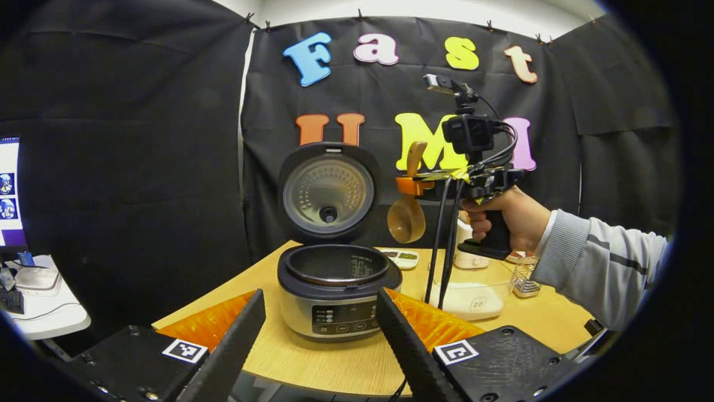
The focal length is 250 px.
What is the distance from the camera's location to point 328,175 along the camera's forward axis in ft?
1.60

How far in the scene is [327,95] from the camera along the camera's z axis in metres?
1.00

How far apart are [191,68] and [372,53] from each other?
834 mm

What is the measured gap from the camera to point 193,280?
82.6cm

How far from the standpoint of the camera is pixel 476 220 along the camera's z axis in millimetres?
304

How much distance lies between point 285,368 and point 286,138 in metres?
1.00

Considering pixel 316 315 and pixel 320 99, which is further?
pixel 320 99

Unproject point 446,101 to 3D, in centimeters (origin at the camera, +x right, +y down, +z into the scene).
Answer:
(41.9, -50.2, 95.2)

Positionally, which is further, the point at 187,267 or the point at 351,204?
the point at 187,267

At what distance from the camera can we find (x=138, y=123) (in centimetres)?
53.7

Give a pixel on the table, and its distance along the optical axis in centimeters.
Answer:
[317,363], 30.1 centimeters

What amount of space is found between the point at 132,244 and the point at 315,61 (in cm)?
121.7

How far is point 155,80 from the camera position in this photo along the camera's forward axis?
54.2 centimetres

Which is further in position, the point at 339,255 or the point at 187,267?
the point at 187,267

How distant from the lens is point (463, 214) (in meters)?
0.78

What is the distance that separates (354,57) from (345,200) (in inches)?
35.04

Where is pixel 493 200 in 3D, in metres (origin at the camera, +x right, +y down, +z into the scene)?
(0.176, 0.002, 0.273)

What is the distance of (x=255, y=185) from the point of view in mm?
1064
